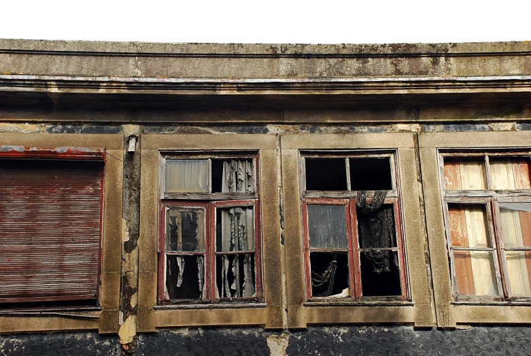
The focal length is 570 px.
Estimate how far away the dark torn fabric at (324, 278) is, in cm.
614.1
